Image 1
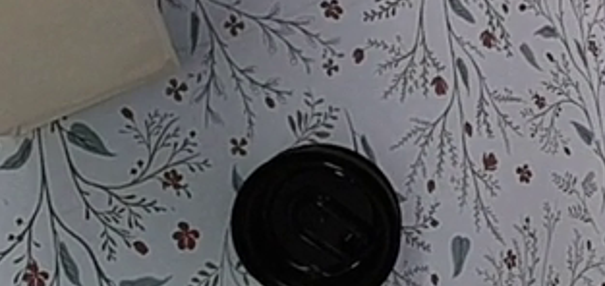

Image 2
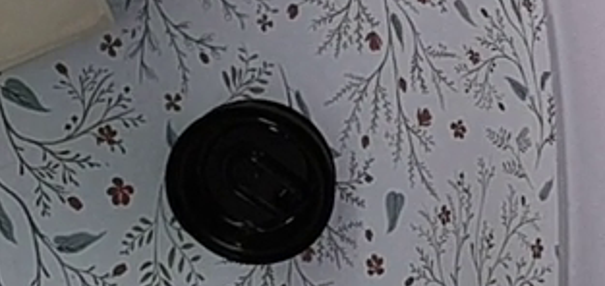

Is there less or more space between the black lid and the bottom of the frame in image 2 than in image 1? more
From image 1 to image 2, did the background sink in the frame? no
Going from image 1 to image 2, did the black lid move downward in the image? no
